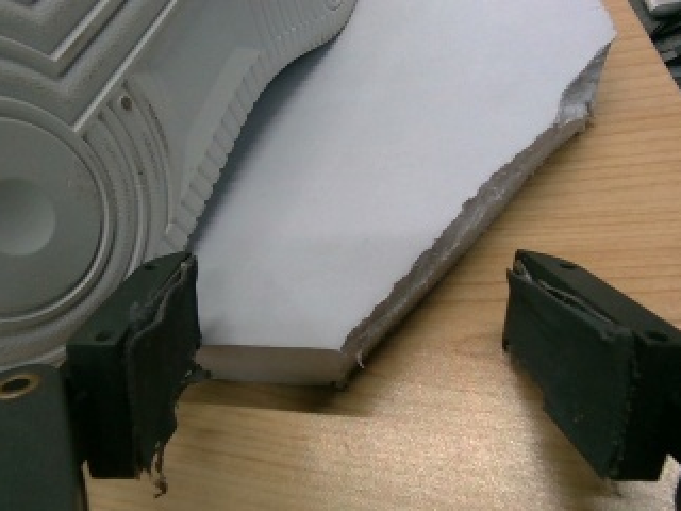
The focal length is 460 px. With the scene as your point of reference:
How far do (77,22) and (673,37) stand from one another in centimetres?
150.2

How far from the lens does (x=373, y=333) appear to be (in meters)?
0.104

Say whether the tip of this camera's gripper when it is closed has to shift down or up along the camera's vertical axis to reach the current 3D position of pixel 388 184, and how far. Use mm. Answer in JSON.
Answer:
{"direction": "up", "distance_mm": 26}

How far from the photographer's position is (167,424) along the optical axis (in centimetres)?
7.4

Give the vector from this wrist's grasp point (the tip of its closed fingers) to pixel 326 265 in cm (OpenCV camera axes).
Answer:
(-0.5, -0.4, 0.0)

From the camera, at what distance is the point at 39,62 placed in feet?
0.255

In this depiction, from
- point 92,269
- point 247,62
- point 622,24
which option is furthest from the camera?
point 622,24

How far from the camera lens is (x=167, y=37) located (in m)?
0.104

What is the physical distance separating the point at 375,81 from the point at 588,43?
0.065 m

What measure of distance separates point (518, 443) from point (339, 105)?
0.113 m

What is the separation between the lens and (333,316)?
0.103m

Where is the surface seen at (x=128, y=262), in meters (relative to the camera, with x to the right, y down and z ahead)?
(-0.047, 0.002, 0.100)

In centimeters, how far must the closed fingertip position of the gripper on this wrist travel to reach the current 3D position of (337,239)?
1.2

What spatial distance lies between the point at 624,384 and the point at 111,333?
7.1cm

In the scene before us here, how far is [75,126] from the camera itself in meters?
0.085

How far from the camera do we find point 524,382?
104 mm

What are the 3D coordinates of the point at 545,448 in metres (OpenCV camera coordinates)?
(0.041, 0.039, 0.095)

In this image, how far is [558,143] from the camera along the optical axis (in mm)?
136

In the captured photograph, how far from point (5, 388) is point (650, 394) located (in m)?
0.087

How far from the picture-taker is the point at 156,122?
0.103 m

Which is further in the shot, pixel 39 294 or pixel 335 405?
pixel 335 405

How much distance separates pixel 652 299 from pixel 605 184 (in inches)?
1.50

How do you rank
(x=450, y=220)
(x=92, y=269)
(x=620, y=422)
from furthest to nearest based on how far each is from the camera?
(x=450, y=220), (x=92, y=269), (x=620, y=422)

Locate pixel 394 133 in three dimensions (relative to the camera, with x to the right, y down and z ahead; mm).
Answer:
(16, -37, 140)

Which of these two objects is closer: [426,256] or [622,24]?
[426,256]

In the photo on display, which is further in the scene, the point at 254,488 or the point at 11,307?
the point at 254,488

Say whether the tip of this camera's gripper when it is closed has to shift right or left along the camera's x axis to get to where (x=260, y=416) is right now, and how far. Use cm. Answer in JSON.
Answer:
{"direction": "left", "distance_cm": 2.1}
